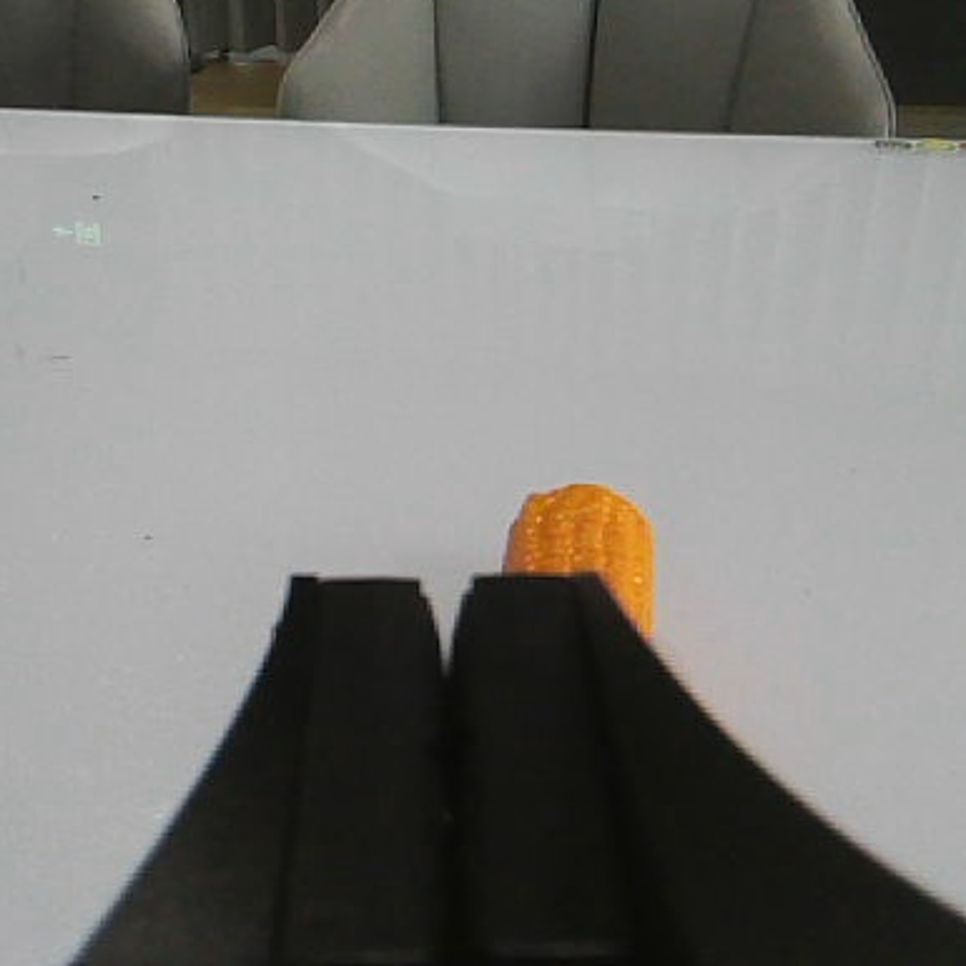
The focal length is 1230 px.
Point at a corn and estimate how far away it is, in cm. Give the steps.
Position in the image: (585, 543)
Edge pixels: (520, 512), (654, 574)
Apparent size = √((654 − 520)² + (574 − 512)²) = 148 px
Real size ≈ 4.5 cm
Distance = focal length × real size / apparent size = 1230 × 4.5 / 148 = 37.4 cm
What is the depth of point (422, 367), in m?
0.562
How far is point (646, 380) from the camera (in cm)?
55.2
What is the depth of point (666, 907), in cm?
6.9
